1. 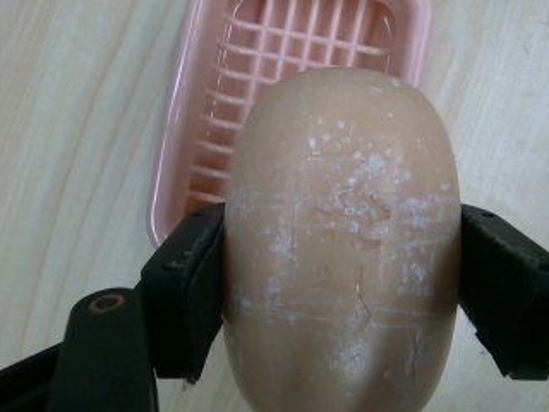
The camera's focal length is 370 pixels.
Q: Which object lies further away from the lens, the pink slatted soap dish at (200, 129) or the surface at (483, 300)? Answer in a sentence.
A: From the camera's viewpoint, the farther of the pink slatted soap dish at (200, 129) and the surface at (483, 300) is the pink slatted soap dish at (200, 129).
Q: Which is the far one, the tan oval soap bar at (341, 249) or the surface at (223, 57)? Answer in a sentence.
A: In terms of distance to the camera, between the tan oval soap bar at (341, 249) and the surface at (223, 57) the larger belongs to the surface at (223, 57).
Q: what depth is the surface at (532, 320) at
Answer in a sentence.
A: Along the camera's viewing axis, the surface at (532, 320) is 6.5 cm out.
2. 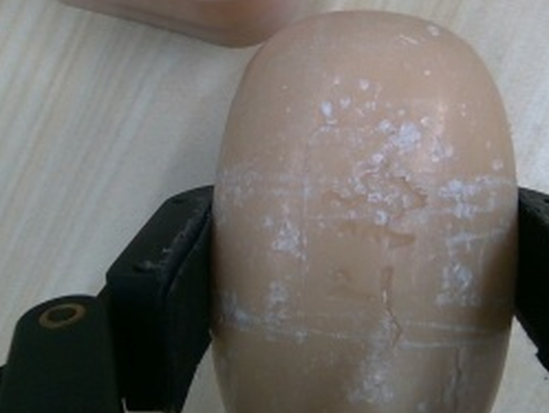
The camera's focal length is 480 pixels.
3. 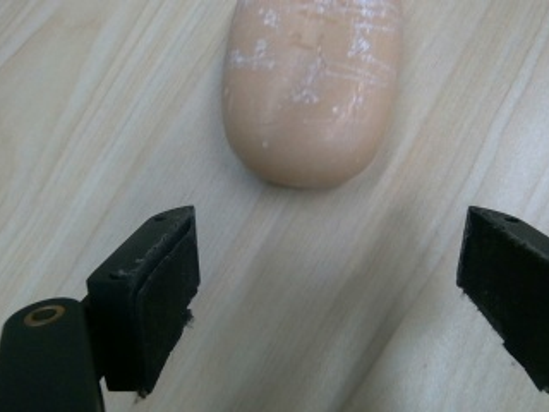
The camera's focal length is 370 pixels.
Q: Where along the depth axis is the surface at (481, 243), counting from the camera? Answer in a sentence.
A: The surface at (481, 243) appears at a camera distance of 8.6 cm.
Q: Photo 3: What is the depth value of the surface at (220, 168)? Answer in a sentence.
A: The surface at (220, 168) is at a depth of 14.1 cm.
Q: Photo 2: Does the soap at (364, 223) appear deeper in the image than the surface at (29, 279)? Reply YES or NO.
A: NO
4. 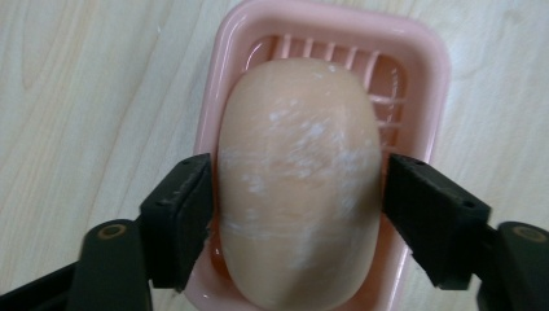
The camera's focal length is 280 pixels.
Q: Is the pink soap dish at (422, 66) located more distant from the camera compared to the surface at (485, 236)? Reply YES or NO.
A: YES
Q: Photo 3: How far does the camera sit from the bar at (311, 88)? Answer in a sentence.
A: The distance between the lens and the bar at (311, 88) is 11.3 cm.
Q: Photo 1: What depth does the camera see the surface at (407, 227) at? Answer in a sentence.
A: The surface at (407, 227) sits 7.4 cm from the camera.
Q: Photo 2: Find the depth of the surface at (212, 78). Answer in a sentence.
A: The surface at (212, 78) has a depth from the camera of 14.7 cm.
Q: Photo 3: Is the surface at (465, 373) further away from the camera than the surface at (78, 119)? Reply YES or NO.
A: NO
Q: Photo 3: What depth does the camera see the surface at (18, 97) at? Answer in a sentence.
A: The z-distance from the camera to the surface at (18, 97) is 15.5 cm.
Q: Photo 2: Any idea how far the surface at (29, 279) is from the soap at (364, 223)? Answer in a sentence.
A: The real-world distance between the surface at (29, 279) and the soap at (364, 223) is approximately 12.3 cm.
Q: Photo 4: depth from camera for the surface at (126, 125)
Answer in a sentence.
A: The surface at (126, 125) lies at roughly 13.6 cm from the camera.
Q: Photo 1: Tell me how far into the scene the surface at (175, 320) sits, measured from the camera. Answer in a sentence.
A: The photo places the surface at (175, 320) at a depth of 7.0 cm.
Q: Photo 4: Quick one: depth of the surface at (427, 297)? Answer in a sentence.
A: In camera coordinates, the surface at (427, 297) has a depth of 13.6 cm.
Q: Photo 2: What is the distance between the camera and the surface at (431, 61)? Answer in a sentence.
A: From the lens, the surface at (431, 61) is about 7.7 cm away.
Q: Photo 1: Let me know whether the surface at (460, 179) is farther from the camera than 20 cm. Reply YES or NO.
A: NO
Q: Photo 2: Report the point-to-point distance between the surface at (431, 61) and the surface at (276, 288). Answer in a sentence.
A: The surface at (431, 61) and the surface at (276, 288) are 4.5 cm apart.
